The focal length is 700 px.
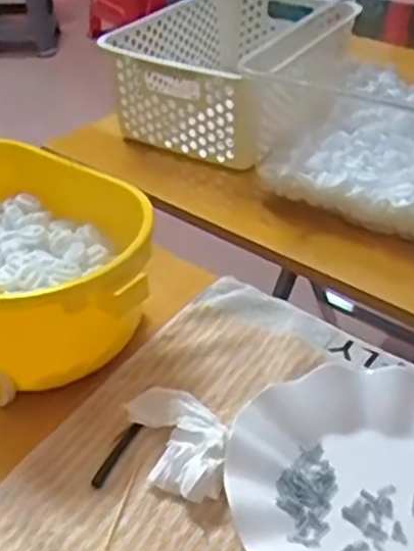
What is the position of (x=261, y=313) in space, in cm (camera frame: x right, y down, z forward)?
(4.3, 3.1, 55.7)

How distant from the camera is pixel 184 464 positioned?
420 millimetres

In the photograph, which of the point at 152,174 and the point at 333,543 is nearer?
the point at 333,543

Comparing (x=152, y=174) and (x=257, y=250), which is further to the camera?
(x=152, y=174)

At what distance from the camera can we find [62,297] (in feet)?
1.408

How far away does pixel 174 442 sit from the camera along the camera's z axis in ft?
1.418

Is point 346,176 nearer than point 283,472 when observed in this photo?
No

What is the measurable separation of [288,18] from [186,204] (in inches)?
13.81

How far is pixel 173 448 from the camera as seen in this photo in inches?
16.77

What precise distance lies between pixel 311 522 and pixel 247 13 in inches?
28.27

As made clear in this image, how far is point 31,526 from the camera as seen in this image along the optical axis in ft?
1.325

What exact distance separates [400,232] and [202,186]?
223mm

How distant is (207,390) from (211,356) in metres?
0.033

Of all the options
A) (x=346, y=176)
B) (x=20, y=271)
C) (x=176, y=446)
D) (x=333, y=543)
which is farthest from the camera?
(x=346, y=176)

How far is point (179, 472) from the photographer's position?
0.418 metres

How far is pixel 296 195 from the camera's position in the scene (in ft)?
2.165

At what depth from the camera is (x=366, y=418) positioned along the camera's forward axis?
1.515ft

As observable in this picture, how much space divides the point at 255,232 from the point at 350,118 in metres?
0.185

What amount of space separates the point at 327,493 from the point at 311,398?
66 millimetres

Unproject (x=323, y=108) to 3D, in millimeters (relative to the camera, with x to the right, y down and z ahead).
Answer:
(125, -179, 746)

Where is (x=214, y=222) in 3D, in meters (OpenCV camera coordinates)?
(0.007, -0.052, 0.683)

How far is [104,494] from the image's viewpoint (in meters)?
0.421

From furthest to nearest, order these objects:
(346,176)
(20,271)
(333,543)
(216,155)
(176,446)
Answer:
(216,155) > (346,176) > (20,271) > (176,446) > (333,543)
